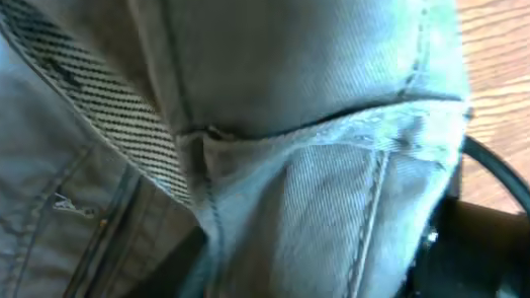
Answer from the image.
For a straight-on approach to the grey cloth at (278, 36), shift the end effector 0.1 inches to the right and 2.1 inches up.
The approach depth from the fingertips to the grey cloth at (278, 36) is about 0.5 inches.
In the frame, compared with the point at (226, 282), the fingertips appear higher.
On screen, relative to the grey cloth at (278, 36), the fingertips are lower.
